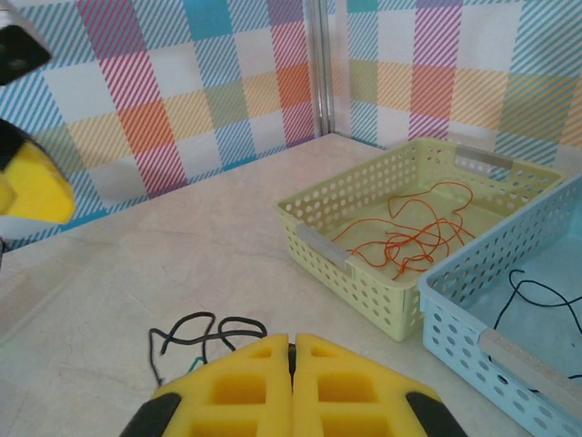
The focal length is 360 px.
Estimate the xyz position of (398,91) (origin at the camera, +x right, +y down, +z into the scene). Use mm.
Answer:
(218, -250, 693)

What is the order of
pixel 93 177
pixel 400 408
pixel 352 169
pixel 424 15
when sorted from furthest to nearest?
pixel 93 177
pixel 424 15
pixel 352 169
pixel 400 408

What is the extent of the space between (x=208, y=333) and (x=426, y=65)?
1.847 ft

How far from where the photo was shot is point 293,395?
0.063m

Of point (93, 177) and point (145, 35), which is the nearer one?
point (145, 35)

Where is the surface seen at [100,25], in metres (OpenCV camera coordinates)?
(-0.311, -0.325, 0.590)

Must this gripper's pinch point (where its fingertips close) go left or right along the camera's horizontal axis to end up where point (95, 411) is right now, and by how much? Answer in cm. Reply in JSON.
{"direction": "left", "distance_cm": 17.8}

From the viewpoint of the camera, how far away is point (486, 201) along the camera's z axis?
1.647 ft

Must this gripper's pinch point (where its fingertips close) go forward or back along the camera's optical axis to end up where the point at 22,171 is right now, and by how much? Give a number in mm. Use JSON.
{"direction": "forward", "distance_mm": 159}

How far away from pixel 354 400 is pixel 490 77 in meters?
0.604

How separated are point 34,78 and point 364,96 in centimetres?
61.3

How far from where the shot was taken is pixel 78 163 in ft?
2.150

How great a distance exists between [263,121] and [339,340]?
59.4 centimetres

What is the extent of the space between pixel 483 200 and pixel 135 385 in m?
0.493

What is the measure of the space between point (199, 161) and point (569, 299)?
0.672 m

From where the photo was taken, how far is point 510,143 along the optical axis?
0.547 metres

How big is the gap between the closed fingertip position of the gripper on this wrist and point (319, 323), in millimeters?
299

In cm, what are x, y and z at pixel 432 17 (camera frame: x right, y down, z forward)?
(23.8, -32.9, 57.7)

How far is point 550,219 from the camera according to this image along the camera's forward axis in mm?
400

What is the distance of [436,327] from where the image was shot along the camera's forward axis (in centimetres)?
30.1

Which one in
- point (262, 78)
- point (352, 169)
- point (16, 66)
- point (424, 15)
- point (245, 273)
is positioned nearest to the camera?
point (16, 66)

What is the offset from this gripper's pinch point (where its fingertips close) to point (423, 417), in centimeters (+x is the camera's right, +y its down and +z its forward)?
(2.0, -0.4, -3.7)

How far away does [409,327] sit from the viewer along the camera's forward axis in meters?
0.337

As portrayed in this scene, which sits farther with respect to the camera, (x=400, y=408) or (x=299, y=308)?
(x=299, y=308)

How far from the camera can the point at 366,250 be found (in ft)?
1.521

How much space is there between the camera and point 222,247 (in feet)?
1.718

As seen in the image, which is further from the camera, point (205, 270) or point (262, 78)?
point (262, 78)
